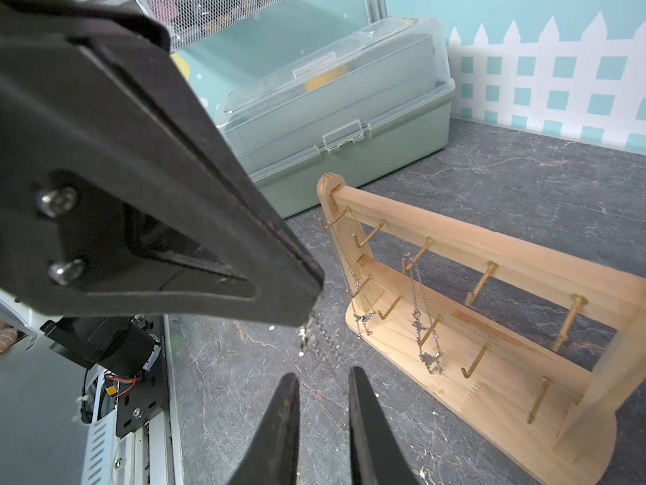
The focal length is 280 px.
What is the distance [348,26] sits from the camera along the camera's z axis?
0.686 metres

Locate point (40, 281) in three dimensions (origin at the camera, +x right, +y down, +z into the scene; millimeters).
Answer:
(-79, 10, 78)

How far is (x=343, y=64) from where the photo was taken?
0.458m

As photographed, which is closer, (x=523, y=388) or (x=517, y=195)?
(x=523, y=388)

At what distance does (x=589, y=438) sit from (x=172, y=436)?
16.13 inches

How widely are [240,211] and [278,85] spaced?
48.0 cm

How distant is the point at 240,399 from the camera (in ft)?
1.162

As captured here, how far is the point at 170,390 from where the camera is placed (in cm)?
39.7

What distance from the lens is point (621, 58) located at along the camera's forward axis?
0.400 meters

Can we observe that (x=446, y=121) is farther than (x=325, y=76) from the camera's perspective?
Yes

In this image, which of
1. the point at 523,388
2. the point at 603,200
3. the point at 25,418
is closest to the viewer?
the point at 523,388

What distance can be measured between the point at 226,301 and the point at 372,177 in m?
0.509

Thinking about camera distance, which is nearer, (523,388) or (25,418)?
(523,388)

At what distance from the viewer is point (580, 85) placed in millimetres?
453

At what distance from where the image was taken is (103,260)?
0.277 feet

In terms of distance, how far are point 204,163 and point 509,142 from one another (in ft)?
1.964

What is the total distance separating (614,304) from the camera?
0.126m

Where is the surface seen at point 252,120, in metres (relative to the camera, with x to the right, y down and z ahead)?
(-0.119, -0.192, 0.470)

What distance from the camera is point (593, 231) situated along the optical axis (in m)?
0.350

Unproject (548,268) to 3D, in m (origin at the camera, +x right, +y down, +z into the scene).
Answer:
(0.116, 0.012, 0.146)

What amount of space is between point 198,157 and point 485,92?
0.697 meters

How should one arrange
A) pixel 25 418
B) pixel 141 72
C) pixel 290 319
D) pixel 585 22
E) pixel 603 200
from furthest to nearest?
1. pixel 25 418
2. pixel 585 22
3. pixel 603 200
4. pixel 290 319
5. pixel 141 72

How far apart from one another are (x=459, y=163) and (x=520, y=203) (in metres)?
0.140
